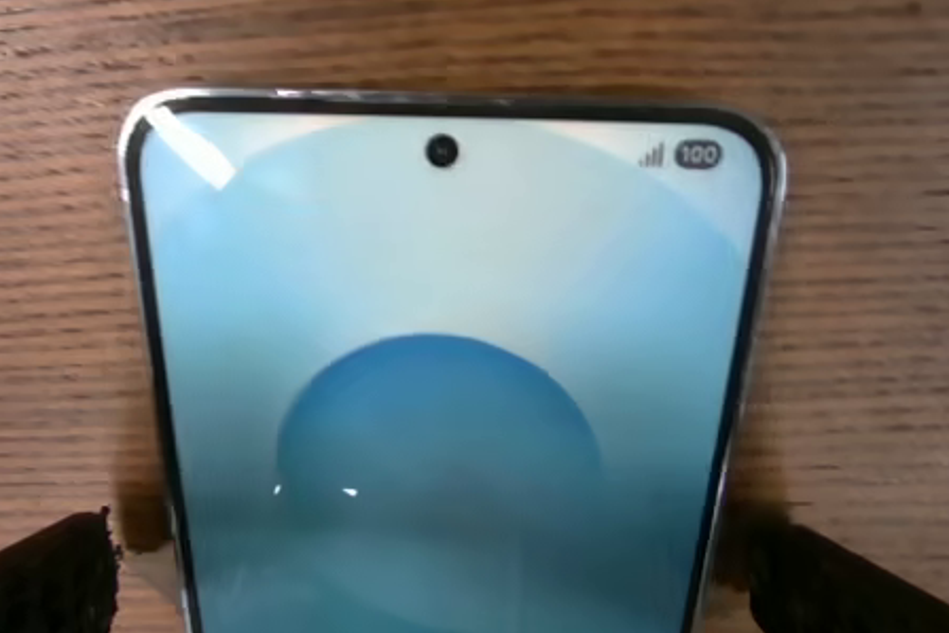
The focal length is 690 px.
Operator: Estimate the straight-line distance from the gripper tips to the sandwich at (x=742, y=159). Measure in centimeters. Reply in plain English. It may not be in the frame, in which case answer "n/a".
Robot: n/a
Operator: To aim at the phone at (x=445, y=418), where should the TCP go, across and up or down? Measure in centimeters. Reply in plain English. It may not be in the frame, in which case answer "n/a".
Robot: The in-plane displacement between the gripper axis and the phone at (x=445, y=418) amounts to 0.1 centimeters to the right and 2.1 centimeters up.
